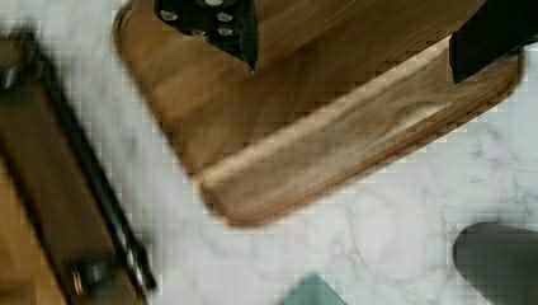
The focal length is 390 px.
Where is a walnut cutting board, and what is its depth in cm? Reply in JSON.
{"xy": [352, 97], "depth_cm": 42.8}
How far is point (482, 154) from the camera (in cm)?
42.6
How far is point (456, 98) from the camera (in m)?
0.420
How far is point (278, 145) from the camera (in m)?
0.433
